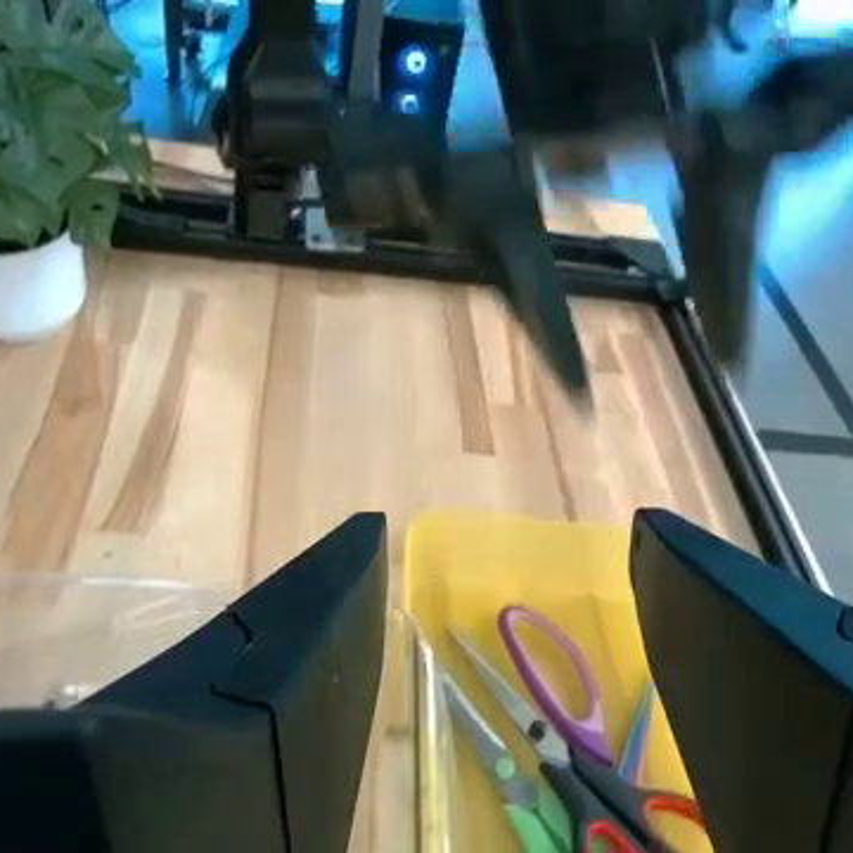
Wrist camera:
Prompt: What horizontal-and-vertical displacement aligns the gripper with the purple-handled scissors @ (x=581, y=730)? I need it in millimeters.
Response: right: 58 millimetres, down: 247 millimetres

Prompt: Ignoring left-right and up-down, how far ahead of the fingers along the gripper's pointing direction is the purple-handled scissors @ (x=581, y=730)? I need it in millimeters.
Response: 236 millimetres

